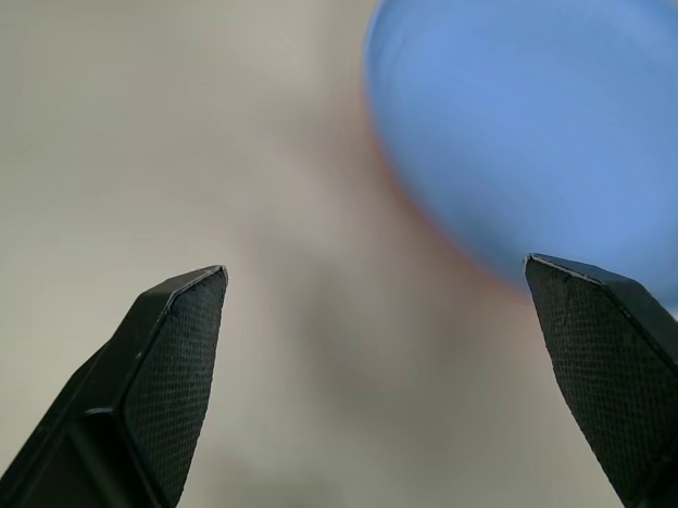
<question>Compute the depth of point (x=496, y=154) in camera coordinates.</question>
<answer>About 7.8 in.</answer>
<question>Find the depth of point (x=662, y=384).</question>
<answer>About 2.4 in.</answer>
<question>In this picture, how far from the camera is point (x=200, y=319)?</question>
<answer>About 3.3 in.</answer>
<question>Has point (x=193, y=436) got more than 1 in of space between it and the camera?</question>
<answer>Yes.</answer>
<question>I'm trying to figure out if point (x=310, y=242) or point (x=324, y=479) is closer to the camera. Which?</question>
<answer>Point (x=324, y=479).</answer>
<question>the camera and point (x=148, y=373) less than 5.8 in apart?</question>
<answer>Yes.</answer>
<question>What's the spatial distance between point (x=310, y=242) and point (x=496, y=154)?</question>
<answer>About 3.8 in.</answer>
